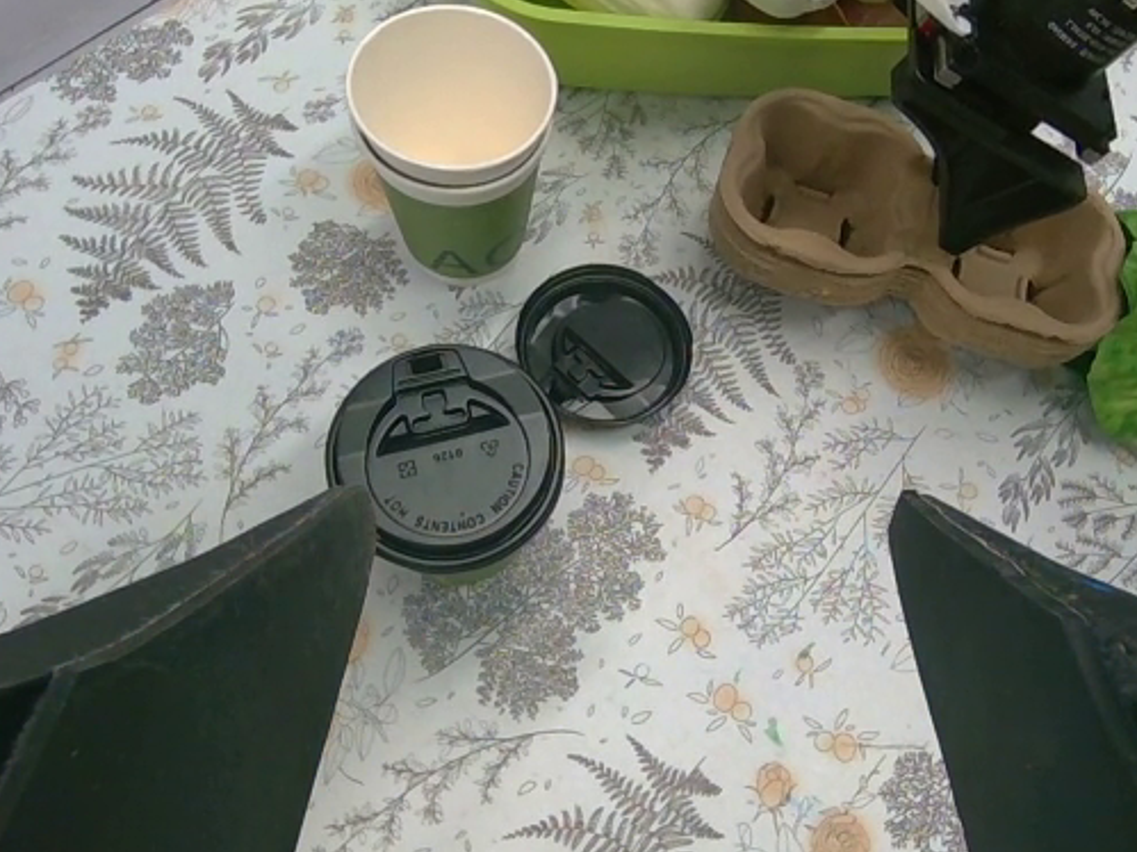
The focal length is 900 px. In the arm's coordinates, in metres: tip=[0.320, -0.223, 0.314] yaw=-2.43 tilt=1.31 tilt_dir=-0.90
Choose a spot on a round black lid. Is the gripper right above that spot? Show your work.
Round black lid: pixel (604, 340)
Going straight down, the gripper lands at: (552, 702)
Gap right in the image ~ 0.020 m
Gap up in the image ~ 0.184 m
Image right, in the arm's axes = (cos(yaw), sin(yaw)) = (cos(-2.43), sin(-2.43)) = (-0.757, -0.653)
Image up, in the arm's axes = (-sin(yaw), cos(yaw)) = (0.653, -0.757)
Move = gap right * image right + gap up * image up = 0.020 * (-0.757, -0.653) + 0.184 * (0.653, -0.757) = (0.105, -0.152) m
New position = tip + move = (0.320, -0.223) + (0.105, -0.152) = (0.425, -0.375) m
Length of the move = sqrt(0.105**2 + (-0.152)**2) = 0.185 m
Lined up (within 0.02 m)? 0.185 >= 0.02, so no
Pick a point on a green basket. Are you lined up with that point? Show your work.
Green basket: pixel (600, 53)
Going straight down, the gripper lands at: (552, 702)
Gap right in the image ~ 0.009 m
Gap up in the image ~ 0.334 m
Image right, in the arm's axes = (cos(yaw), sin(yaw)) = (cos(-2.43), sin(-2.43)) = (-0.757, -0.653)
Image up, in the arm's axes = (-sin(yaw), cos(yaw)) = (0.653, -0.757)
Move = gap right * image right + gap up * image up = 0.009 * (-0.757, -0.653) + 0.334 * (0.653, -0.757) = (0.211, -0.259) m
New position = tip + move = (0.320, -0.223) + (0.211, -0.259) = (0.531, -0.482) m
Length of the move = sqrt(0.211**2 + (-0.259)**2) = 0.334 m
Lined up (within 0.02 m)? 0.334 >= 0.02, so no
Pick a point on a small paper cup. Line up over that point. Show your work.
Small paper cup: pixel (447, 83)
Going straight down, the gripper lands at: (552, 702)
Gap right in the image ~ -0.062 m
Gap up in the image ~ 0.245 m
Image right, in the arm's axes = (cos(yaw), sin(yaw)) = (cos(-2.43), sin(-2.43)) = (-0.757, -0.653)
Image up, in the arm's axes = (-sin(yaw), cos(yaw)) = (0.653, -0.757)
Move = gap right * image right + gap up * image up = -0.062 * (-0.757, -0.653) + 0.245 * (0.653, -0.757) = (0.207, -0.145) m
New position = tip + move = (0.320, -0.223) + (0.207, -0.145) = (0.527, -0.368) m
Length of the move = sqrt(0.207**2 + (-0.145)**2) = 0.253 m
Already lined up (within 0.02 m)? 0.253 >= 0.02, so no
